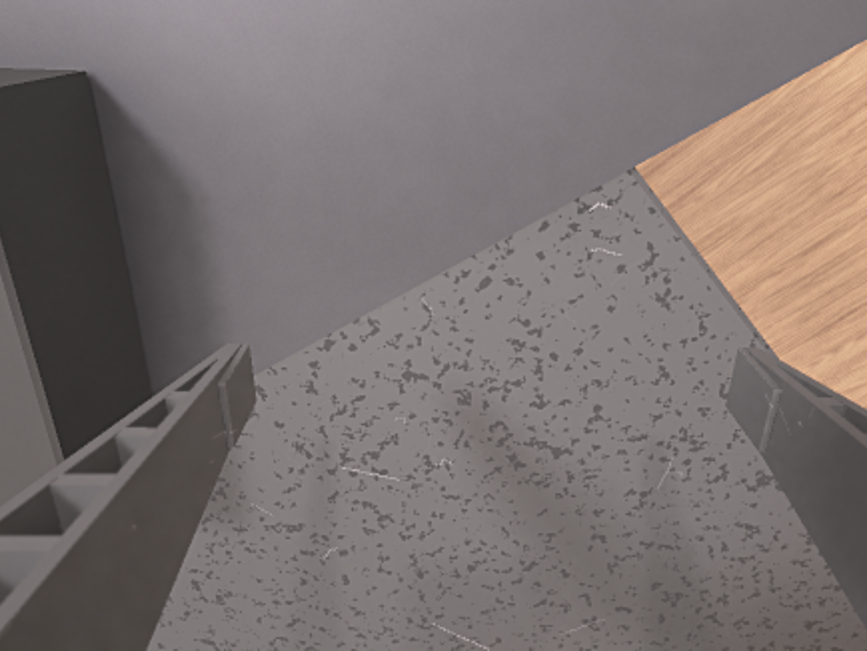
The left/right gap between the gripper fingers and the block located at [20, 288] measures 107 millimeters left.
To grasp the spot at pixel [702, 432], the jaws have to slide right.
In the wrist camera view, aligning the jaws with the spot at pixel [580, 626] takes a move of 45 millimeters right and 160 millimeters down.
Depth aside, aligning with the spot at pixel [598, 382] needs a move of 40 millimeters right and 43 millimeters down.
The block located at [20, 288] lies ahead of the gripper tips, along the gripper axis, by 23 millimeters.
